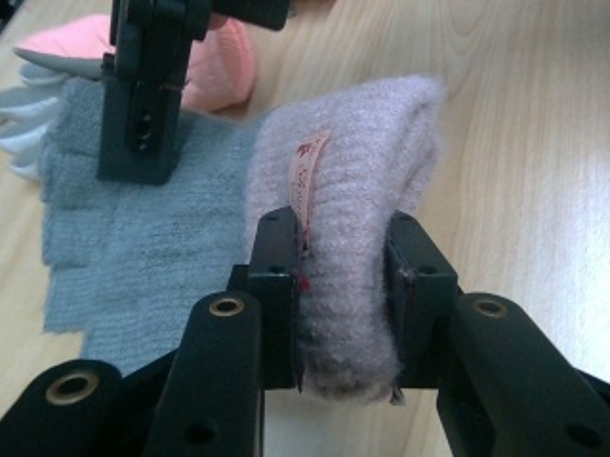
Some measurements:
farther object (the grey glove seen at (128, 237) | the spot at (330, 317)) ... The grey glove seen at (128, 237)
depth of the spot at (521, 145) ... 20.1 centimeters
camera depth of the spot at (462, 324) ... 6.8 centimeters
